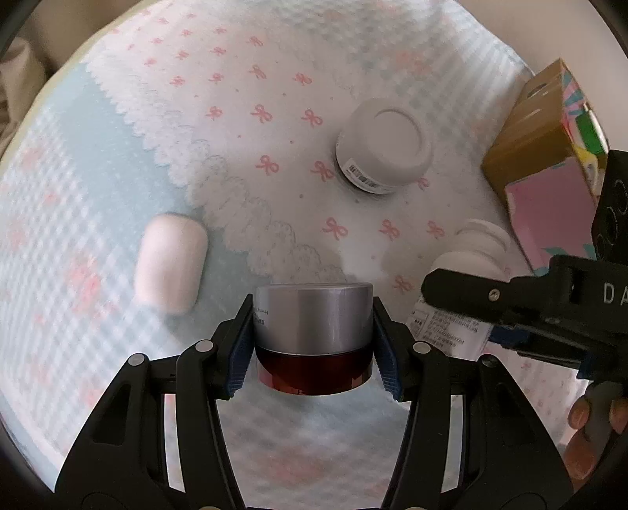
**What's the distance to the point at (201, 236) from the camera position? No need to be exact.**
0.12 m

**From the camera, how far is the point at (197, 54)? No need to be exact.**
0.14 m

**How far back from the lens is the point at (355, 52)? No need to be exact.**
0.15 m

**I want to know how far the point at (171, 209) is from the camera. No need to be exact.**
0.12 m

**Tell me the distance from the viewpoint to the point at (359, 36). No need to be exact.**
0.16 m

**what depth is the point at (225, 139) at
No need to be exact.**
0.13 m

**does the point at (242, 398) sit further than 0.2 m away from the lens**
no

